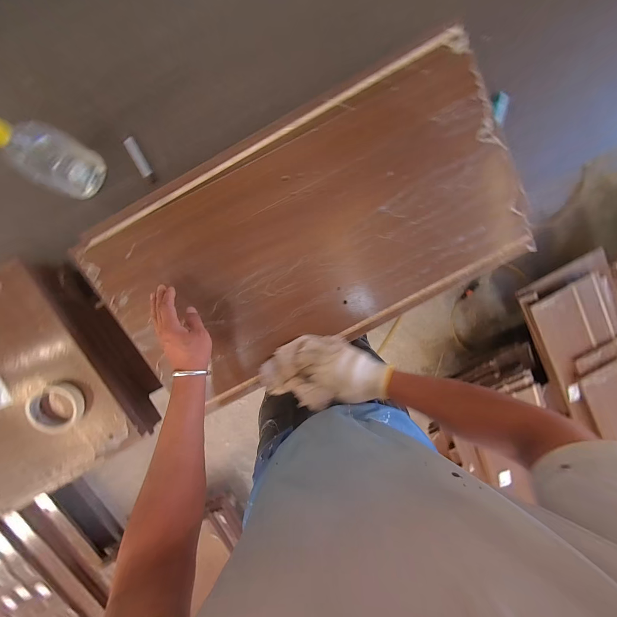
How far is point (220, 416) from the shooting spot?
1329mm

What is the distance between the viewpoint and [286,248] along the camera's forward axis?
1.691 feet

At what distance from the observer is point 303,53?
1.926 feet

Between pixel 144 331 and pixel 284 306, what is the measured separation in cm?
27.8

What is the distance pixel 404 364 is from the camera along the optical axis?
1342mm

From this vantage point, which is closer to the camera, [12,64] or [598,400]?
[12,64]

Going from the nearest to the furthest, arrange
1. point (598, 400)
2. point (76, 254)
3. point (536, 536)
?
point (536, 536) < point (76, 254) < point (598, 400)

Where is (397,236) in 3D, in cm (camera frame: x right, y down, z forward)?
(17.8, -14.3, 51.8)

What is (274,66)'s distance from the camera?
1.913 ft

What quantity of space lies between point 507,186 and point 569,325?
2.549 ft

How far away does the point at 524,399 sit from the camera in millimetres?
971

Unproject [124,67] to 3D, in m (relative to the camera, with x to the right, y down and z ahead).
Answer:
(-0.380, -0.498, 0.537)

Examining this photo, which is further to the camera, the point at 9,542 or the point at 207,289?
the point at 9,542

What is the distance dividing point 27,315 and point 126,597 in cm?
51.0

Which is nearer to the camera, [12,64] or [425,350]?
[12,64]

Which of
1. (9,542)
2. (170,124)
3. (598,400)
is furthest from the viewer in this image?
(9,542)

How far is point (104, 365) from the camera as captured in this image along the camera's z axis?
539mm

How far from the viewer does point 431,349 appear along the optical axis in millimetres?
1343

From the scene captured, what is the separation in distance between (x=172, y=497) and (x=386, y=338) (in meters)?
1.130

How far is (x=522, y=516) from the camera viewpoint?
0.203 meters

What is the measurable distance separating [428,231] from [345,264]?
0.176 metres

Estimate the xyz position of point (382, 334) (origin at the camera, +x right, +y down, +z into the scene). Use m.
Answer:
(0.373, 0.132, 1.307)

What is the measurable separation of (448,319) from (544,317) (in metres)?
0.405
